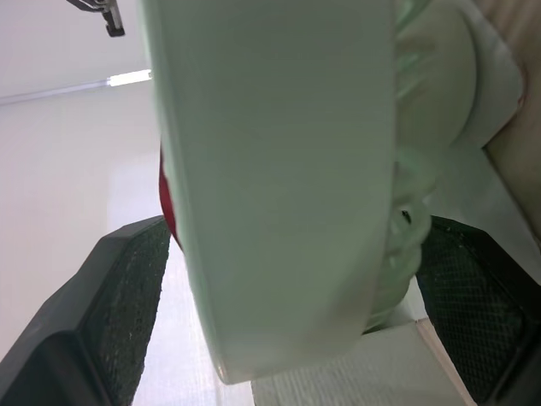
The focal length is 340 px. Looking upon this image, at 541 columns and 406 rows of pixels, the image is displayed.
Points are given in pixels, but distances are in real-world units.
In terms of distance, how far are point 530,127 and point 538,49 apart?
0.063 ft

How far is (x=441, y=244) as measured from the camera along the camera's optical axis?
81mm

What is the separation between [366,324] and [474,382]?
0.081ft

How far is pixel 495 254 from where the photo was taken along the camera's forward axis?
0.233ft

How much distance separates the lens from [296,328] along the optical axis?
69mm

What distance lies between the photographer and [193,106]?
0.053 metres

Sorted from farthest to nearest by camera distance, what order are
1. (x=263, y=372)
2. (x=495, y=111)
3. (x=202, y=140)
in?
(x=495, y=111) > (x=263, y=372) > (x=202, y=140)

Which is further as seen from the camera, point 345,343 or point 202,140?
point 345,343

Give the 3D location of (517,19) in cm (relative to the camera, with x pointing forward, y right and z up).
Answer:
(8.5, 6.4, 4.7)

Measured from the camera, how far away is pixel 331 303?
0.068 meters

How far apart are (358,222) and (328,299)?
0.017 metres

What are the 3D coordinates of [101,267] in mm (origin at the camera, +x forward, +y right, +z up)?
(65, -33, -13)

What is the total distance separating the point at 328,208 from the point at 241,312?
2.6 cm

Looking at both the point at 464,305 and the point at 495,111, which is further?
the point at 495,111

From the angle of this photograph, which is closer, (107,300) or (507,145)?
(107,300)

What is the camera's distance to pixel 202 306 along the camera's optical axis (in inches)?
2.53

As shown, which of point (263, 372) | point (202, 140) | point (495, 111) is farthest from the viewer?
point (495, 111)

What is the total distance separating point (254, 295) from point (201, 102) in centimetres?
3.6

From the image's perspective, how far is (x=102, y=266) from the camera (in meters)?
0.065

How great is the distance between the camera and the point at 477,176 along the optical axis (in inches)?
4.16

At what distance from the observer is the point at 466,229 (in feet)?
0.258

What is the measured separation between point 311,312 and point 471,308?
0.034 metres

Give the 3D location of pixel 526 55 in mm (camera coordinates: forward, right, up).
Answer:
(85, 66, 38)
